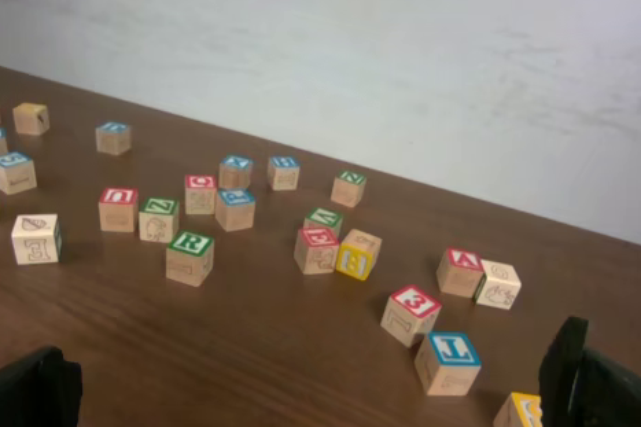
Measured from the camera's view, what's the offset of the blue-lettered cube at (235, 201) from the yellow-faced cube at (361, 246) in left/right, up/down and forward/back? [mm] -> left: 118 mm, then up: 42 mm, then forward: 37 mm
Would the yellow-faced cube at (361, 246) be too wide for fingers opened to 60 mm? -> nope
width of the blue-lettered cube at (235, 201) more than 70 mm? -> nope
